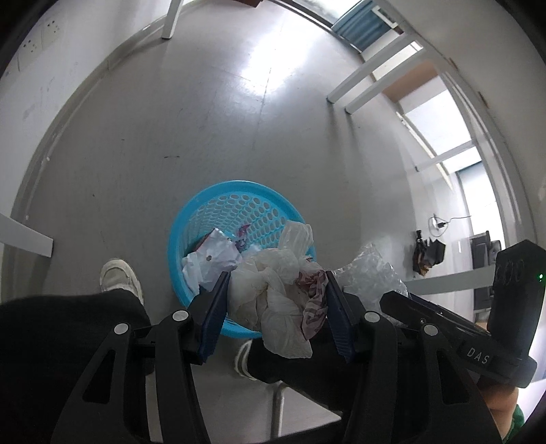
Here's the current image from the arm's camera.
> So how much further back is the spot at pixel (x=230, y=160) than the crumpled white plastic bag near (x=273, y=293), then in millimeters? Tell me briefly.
537 mm farther.
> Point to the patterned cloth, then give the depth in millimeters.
This image doesn't seem to have a patterned cloth in it.
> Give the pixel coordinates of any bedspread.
I can't tell, because I don't see any bedspread.
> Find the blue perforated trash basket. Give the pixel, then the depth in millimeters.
(x=238, y=208), 430 mm
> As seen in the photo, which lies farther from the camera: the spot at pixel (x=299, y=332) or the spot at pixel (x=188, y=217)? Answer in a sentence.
It would be the spot at pixel (x=188, y=217).
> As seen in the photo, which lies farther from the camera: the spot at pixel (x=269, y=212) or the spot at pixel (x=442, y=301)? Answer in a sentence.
It would be the spot at pixel (x=442, y=301).
